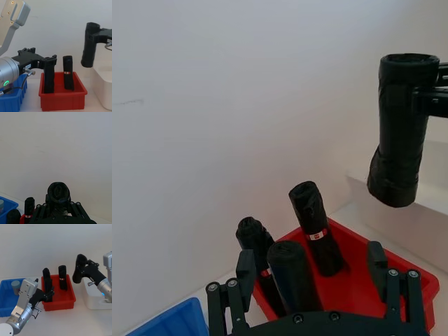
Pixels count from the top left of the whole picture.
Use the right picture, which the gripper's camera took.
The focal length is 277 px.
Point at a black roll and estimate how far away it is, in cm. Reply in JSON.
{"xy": [292, 275], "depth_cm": 27.6}
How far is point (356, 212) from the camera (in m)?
0.617
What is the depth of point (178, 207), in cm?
47.2
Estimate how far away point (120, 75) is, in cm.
40.2
